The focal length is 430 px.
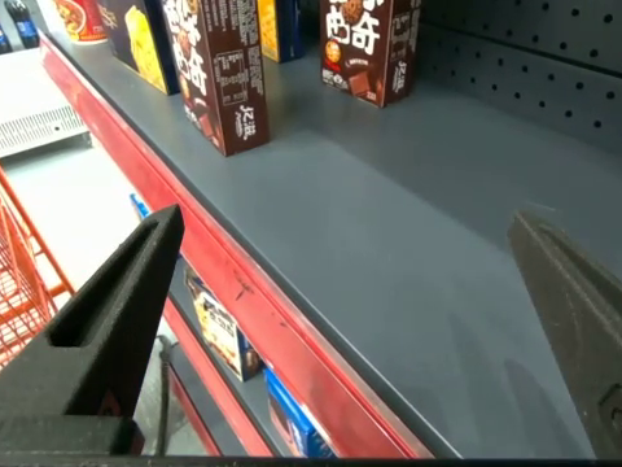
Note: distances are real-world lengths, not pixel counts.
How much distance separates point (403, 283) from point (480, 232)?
7.5cm

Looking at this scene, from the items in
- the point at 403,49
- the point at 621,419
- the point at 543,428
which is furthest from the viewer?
the point at 403,49

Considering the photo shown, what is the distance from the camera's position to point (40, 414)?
63mm

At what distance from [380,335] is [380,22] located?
0.307m

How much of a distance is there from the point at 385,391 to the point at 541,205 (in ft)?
0.660

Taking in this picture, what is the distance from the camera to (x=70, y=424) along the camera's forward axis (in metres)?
0.062

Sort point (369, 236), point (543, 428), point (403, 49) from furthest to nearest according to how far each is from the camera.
point (403, 49) → point (369, 236) → point (543, 428)

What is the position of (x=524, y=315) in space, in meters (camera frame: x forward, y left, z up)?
(0.251, -0.128, -0.049)

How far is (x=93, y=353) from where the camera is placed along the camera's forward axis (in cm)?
7.4

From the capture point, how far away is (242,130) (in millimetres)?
379

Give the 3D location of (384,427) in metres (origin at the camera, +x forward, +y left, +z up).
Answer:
(0.221, -0.039, -0.101)

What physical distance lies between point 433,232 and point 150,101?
32.9 centimetres

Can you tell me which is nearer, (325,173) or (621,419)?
(621,419)

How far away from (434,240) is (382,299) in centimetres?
6.5

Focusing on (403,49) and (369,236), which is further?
(403,49)

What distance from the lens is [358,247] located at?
30.4 cm

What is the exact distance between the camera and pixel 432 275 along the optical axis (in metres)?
0.281

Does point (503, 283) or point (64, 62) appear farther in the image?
point (64, 62)

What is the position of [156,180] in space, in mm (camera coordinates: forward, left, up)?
(400, 144, 49)

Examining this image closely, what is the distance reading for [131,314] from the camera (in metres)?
0.087

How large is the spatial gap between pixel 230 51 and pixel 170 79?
0.514ft

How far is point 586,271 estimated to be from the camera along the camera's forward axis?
0.092 m

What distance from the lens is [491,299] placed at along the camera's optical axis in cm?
26.2
